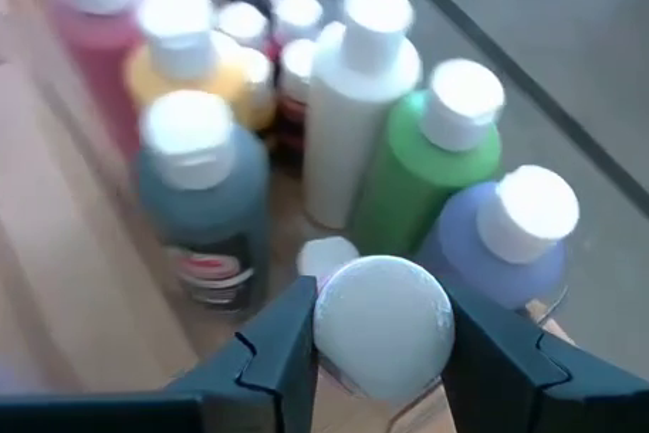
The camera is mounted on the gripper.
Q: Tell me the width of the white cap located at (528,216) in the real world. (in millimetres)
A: 34
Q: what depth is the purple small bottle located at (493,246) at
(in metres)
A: 0.164
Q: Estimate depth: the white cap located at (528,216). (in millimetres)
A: 149
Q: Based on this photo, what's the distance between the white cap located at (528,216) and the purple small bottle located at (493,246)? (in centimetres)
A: 2.0
